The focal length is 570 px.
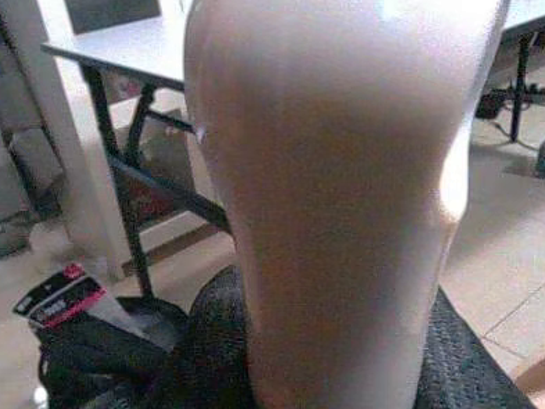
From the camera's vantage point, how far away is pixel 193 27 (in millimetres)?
71

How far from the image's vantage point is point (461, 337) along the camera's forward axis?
0.070 metres

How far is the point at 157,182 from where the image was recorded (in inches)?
38.09

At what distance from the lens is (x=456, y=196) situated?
6.3cm

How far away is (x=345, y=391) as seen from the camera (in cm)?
5.5

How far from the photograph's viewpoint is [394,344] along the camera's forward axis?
0.179ft

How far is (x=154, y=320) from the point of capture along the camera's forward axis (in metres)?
1.018

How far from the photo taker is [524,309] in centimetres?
119.5

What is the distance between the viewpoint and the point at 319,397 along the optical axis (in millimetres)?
55
